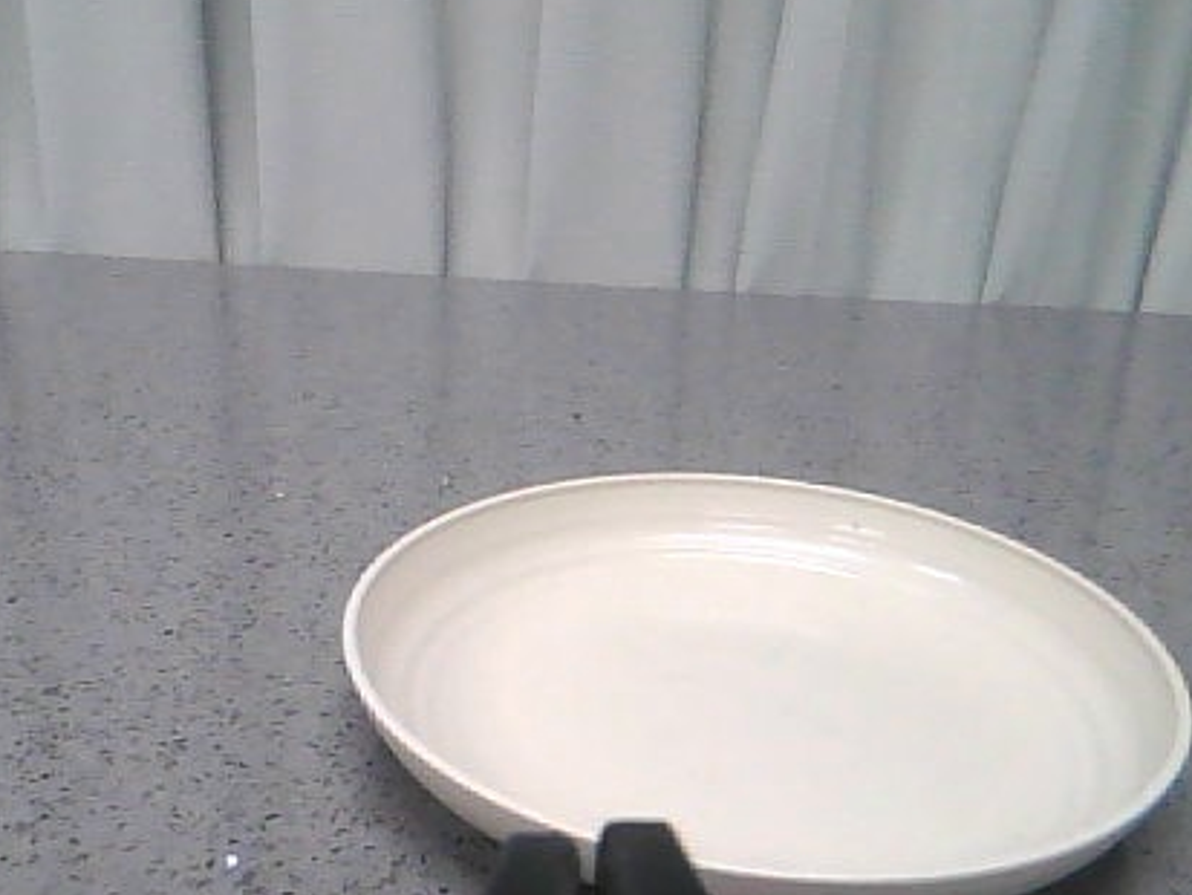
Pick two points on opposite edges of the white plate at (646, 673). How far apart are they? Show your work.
Actual size: about 18.3 cm
Edges: (348, 614), (1171, 779)
Size in the image = sqrt((1171 - 348)^2 + (779 - 614)^2) = 839 px
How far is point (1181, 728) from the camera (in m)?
0.309
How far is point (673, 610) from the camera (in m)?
0.392
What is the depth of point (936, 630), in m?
0.386
